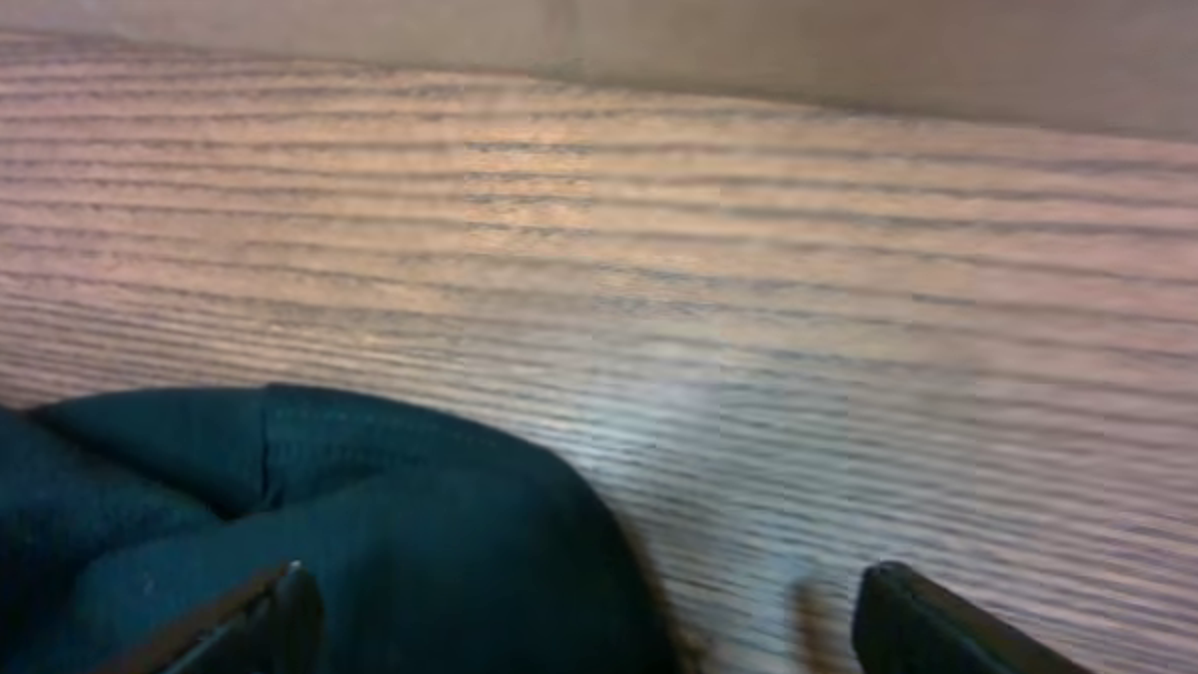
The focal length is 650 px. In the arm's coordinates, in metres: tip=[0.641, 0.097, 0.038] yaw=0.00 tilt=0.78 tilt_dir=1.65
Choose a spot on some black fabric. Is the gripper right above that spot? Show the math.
Black fabric: pixel (137, 497)
Spot straight below the gripper: (598, 595)
Offset right in the image ≈ -0.091 m
Offset up in the image ≈ 0.017 m
Image right, in the arm's axes = (cos(yaw), sin(yaw)) = (cos(0.00), sin(0.00)) = (1.000, 0.000)
Image up, in the arm's axes = (-sin(yaw), cos(yaw)) = (0.000, 1.000)
Move = offset right · image right + offset up · image up = -0.091 · (1.000, 0.000) + 0.017 · (0.000, 1.000) = (-0.091, 0.017) m
New position = tip + move = (0.641, 0.097) + (-0.091, 0.017) = (0.550, 0.114) m
Length of the move = √((-0.091)² + 0.017²) = 0.093 m
Lined up (within 0.02 m)? 0.093 ≥ 0.02, so no
